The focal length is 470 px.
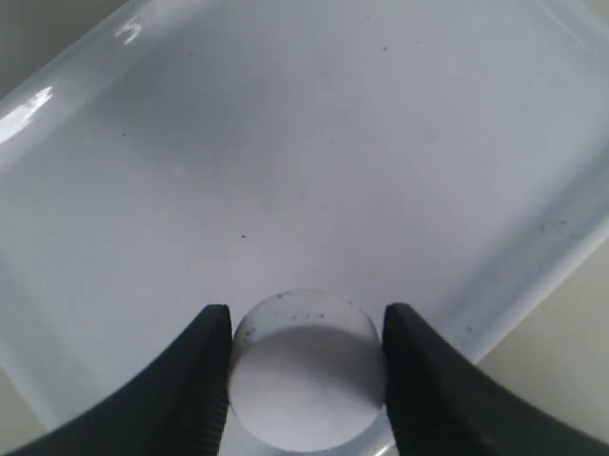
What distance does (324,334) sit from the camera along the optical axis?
100 millimetres

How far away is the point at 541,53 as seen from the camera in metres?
0.178

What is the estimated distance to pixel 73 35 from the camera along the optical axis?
0.197 meters

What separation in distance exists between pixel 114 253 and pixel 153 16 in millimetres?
94

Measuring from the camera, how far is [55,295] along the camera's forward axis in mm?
176

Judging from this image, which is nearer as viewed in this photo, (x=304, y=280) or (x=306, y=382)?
(x=306, y=382)

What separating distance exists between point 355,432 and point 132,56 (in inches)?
6.79

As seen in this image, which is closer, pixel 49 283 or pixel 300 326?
pixel 300 326

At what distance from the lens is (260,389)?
0.259 feet

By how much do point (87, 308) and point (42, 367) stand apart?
0.026m

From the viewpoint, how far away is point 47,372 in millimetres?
172

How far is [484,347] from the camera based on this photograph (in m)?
0.171

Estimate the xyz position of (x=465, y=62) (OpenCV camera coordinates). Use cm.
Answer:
(6.2, -5.6, 18.1)

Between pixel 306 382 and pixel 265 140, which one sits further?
pixel 265 140

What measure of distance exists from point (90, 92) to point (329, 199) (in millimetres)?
105

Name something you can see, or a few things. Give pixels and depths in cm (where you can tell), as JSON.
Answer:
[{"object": "white bottle cap", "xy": [306, 372]}, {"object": "white tray", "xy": [285, 142], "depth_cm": 18.3}]

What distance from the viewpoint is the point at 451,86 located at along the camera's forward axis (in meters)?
0.182

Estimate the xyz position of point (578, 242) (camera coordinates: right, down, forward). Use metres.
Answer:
(0.098, 0.012, 0.169)
